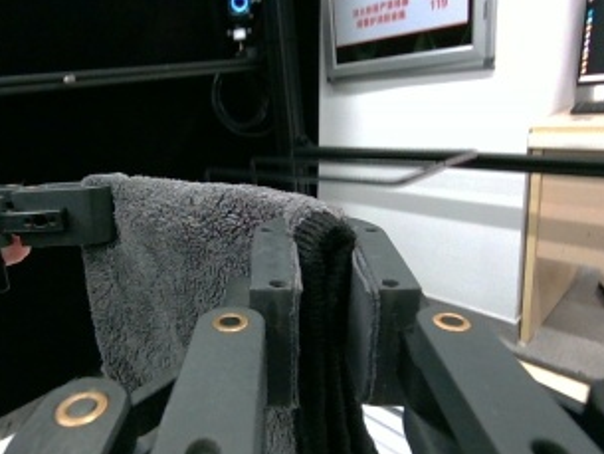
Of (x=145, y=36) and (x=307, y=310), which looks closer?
(x=307, y=310)

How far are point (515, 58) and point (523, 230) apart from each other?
52.1cm

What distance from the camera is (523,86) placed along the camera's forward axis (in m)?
1.28

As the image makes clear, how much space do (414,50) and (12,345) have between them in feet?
5.03

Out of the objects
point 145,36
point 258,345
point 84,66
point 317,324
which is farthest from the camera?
point 145,36

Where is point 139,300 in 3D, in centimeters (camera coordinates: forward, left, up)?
(17.1, 6.6, -3.0)

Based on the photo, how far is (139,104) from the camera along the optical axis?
1.27 metres

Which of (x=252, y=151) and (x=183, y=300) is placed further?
(x=252, y=151)

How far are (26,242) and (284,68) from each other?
138.7 centimetres

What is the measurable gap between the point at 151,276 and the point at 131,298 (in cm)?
1.8

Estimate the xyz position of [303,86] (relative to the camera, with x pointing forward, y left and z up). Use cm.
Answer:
(152.8, -0.5, 49.9)

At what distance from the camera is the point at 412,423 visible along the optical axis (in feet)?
0.24

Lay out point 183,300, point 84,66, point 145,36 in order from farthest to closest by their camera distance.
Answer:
point 145,36
point 84,66
point 183,300

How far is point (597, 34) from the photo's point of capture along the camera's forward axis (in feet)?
4.78

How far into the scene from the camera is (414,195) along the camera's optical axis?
160.4cm

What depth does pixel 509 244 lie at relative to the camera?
1432mm

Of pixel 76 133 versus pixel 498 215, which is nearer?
pixel 76 133

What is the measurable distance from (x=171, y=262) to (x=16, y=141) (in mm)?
1151

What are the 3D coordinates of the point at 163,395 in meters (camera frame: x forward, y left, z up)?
(0.065, 0.022, -0.026)

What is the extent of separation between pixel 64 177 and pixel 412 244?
1.22 m

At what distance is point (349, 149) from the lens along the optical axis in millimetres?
1416

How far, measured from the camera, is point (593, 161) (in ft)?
3.11

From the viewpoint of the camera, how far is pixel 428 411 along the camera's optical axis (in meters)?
0.07
